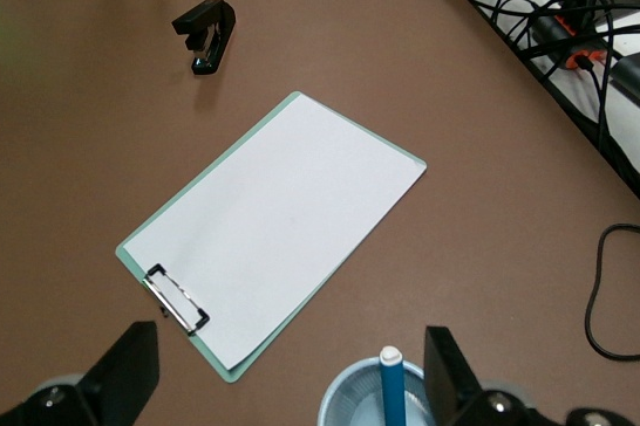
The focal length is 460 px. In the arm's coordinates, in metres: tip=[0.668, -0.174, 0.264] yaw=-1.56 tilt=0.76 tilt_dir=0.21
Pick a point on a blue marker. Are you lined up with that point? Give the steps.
Blue marker: pixel (392, 398)
Where the gripper would land if it went straight down: (368, 422)
Error right in the picture: about 0.024 m
Error up in the picture: about 0.006 m
Picture right, in the arm's axes = (cos(yaw), sin(yaw)) = (cos(-1.56), sin(-1.56)) = (0.011, -1.000)
Picture up, in the arm's axes = (-sin(yaw), cos(yaw)) = (1.000, 0.011)
Move = error right * picture right + error up * picture up = 0.024 * (0.011, -1.000) + 0.006 * (1.000, 0.011) = (0.006, -0.024) m
New position = tip + move = (0.668, -0.174) + (0.006, -0.024) = (0.674, -0.198) m
Distance to move = sqrt(0.006^2 + (-0.024)^2) = 0.025 m
Lined up (within 0.02 m)? 0.025 >= 0.02, so no
